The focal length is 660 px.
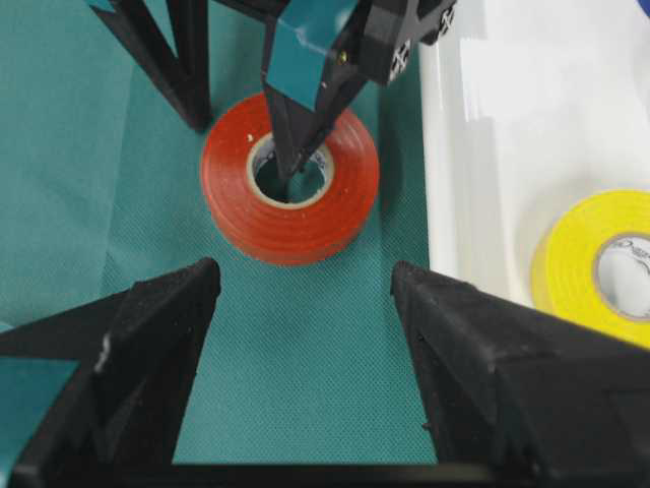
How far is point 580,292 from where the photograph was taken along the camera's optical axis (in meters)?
0.260

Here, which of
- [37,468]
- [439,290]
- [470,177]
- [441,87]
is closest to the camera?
[37,468]

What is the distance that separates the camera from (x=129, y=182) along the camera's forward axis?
292mm

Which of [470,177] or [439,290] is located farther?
[470,177]

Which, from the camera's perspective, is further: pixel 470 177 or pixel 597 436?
pixel 470 177

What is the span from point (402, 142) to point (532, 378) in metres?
0.230

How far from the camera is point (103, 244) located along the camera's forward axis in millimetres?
283

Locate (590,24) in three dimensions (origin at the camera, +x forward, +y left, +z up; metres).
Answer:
(0.328, -0.134, 0.113)

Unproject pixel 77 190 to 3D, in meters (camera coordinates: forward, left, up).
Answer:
(0.290, 0.107, 0.027)

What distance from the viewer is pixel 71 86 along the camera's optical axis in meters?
0.307

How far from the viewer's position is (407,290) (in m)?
0.144

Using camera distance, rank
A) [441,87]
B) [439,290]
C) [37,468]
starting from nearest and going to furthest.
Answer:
[37,468] → [439,290] → [441,87]

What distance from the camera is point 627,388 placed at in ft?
0.265

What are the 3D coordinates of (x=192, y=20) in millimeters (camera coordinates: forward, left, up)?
(252, 49, 89)

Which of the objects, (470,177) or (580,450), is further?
(470,177)

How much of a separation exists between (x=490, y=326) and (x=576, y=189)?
0.713 feet

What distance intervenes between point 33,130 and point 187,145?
0.070 m

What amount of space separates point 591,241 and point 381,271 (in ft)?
0.283

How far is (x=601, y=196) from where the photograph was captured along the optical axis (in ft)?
0.899

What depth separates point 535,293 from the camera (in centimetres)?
27.1

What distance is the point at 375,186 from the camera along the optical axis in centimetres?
27.7

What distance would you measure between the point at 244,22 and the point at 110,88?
72 mm

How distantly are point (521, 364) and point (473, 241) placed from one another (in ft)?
0.668
